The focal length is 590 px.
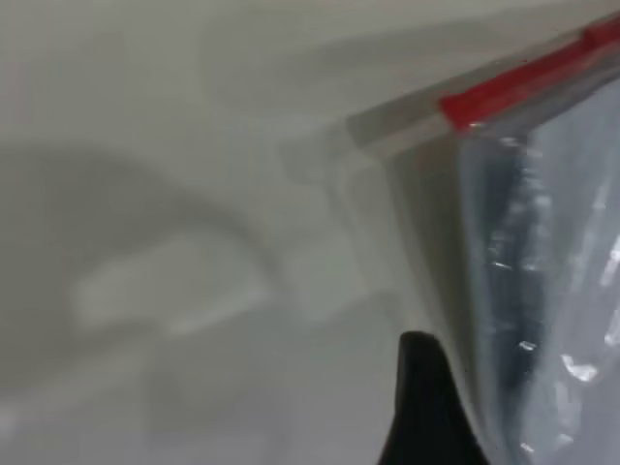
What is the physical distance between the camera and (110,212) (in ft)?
0.506

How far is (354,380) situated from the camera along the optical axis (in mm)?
191

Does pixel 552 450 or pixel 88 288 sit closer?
pixel 88 288

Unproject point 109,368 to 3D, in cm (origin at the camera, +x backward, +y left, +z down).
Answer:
(-15.2, 5.3, 3.3)

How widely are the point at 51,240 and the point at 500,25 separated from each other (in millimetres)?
179

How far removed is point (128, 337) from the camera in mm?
155

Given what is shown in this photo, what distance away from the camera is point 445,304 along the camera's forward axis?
8.48 inches

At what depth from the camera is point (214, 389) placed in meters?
0.167

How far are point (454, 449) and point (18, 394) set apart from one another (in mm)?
107

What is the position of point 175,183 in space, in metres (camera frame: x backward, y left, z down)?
(-0.164, 0.039, -0.015)

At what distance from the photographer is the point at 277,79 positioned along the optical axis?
18.1 centimetres

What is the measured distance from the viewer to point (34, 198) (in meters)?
0.145

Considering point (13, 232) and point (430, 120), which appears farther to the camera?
point (430, 120)

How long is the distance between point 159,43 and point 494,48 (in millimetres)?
131

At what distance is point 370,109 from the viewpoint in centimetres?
19.9

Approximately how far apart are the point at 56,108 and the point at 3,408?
73 millimetres

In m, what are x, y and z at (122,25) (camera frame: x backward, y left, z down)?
(-0.159, 0.051, -0.057)

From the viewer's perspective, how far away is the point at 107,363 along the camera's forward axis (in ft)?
0.499

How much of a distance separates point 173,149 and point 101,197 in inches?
0.93
